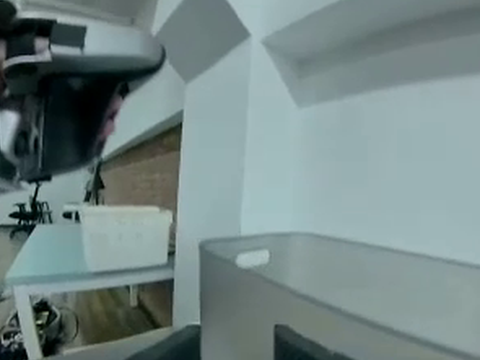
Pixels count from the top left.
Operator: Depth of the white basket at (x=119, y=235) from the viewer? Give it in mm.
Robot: approximately 829 millimetres
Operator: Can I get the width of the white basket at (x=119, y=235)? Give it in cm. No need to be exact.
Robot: approximately 31 centimetres
